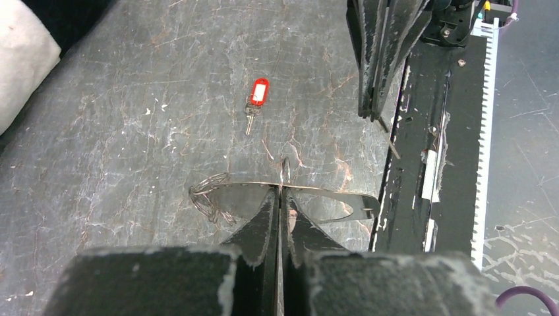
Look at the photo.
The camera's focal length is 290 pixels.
Give the 3D distance separating the spot at [200, 20] and the spot at [127, 98]. In millimeters, please. No need to be exact. -> 180 mm.
Give the 3D distance separating the spot at [142, 228] and the spot at [65, 28]. In millimeters, please. No need to be exact. -> 321 mm.
Give the 3D distance separating the spot at [53, 232] and the spot at [171, 137]. In millimeters, please. No need to be exact. -> 192 mm.
